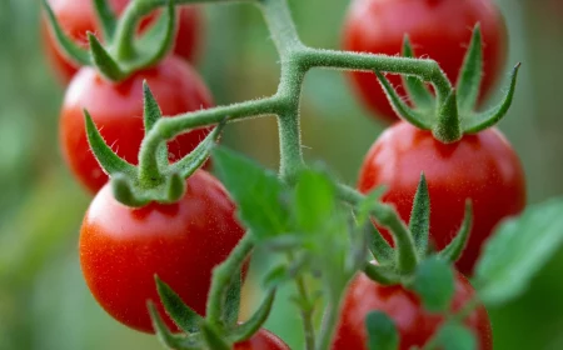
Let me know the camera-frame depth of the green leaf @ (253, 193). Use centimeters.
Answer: 21.5 cm
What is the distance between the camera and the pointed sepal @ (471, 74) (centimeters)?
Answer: 28.2 cm
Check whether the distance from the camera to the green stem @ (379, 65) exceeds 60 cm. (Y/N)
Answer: N
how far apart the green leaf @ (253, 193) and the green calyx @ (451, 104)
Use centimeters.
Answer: 6.4 cm
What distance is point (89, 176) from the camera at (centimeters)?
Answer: 29.9 cm
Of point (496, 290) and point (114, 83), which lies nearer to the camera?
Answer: point (496, 290)
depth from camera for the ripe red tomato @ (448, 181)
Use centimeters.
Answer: 27.7 cm
